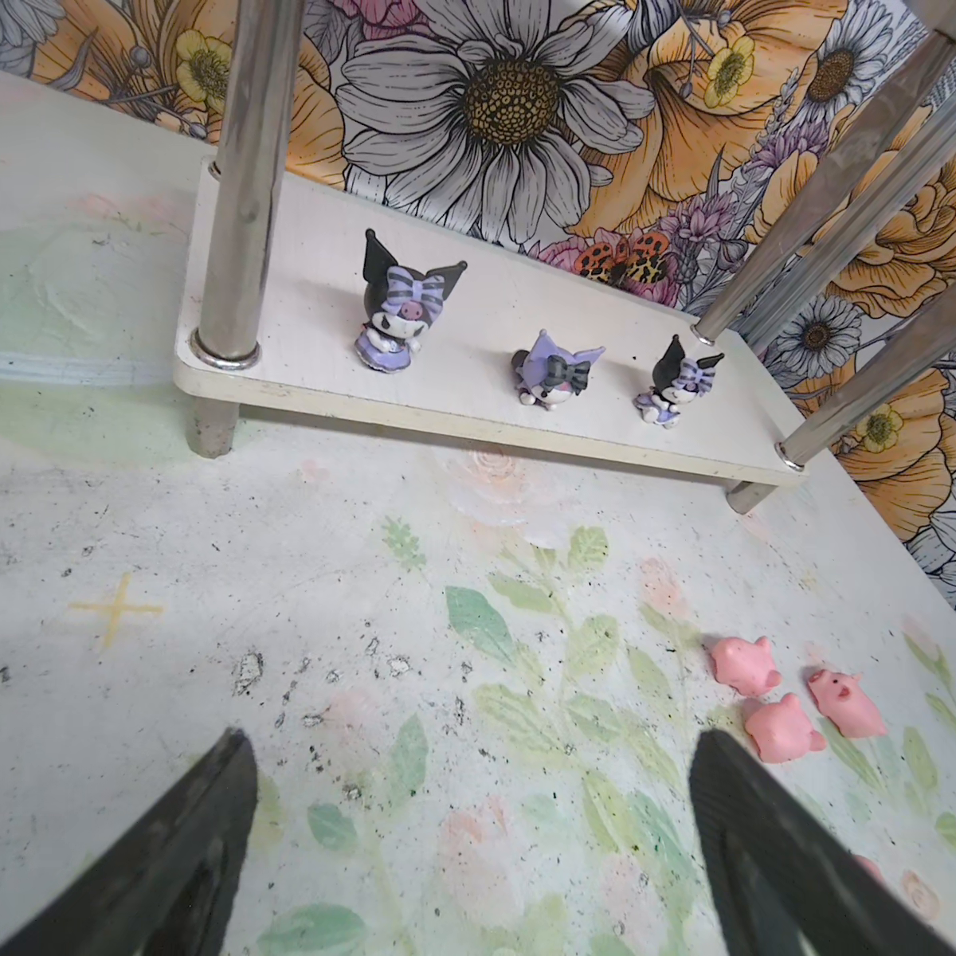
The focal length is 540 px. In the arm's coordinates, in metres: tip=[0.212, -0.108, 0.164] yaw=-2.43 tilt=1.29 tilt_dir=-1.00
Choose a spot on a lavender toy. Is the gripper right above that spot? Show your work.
Lavender toy: pixel (405, 293)
Spot straight below the gripper: (285, 914)
Offset right in the image ≈ -0.017 m, after correcting for the viewing angle (in raw pixels, the point is right of the landing spot)
Offset up in the image ≈ 0.202 m
Image right, in the arm's axes = (cos(yaw), sin(yaw)) = (cos(-2.43), sin(-2.43)) = (-0.757, -0.653)
Image up, in the arm's axes = (-sin(yaw), cos(yaw)) = (0.653, -0.757)
Move = offset right × image right + offset up × image up = -0.017 × (-0.757, -0.653) + 0.202 × (0.653, -0.757) = (0.145, -0.142) m
Target = tip + move = (0.212, -0.108) + (0.145, -0.142) = (0.357, -0.250) m
Length of the move = √(0.145² + (-0.142)²) = 0.203 m
Lined up (within 0.02 m)? 0.203 ≥ 0.02, so no
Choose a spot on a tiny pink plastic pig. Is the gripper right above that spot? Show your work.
Tiny pink plastic pig: pixel (845, 705)
Spot straight below the gripper: (285, 914)
Offset right in the image ≈ 0.358 m
Offset up in the image ≈ 0.122 m
Image right, in the arm's axes = (cos(yaw), sin(yaw)) = (cos(-2.43), sin(-2.43)) = (-0.757, -0.653)
Image up, in the arm's axes = (-sin(yaw), cos(yaw)) = (0.653, -0.757)
Move = offset right × image right + offset up × image up = 0.358 × (-0.757, -0.653) + 0.122 × (0.653, -0.757) = (-0.191, -0.326) m
Target = tip + move = (0.212, -0.108) + (-0.191, -0.326) = (0.021, -0.434) m
Length of the move = √((-0.191)² + (-0.326)²) = 0.378 m
Lined up (within 0.02 m)? 0.378 ≥ 0.02, so no
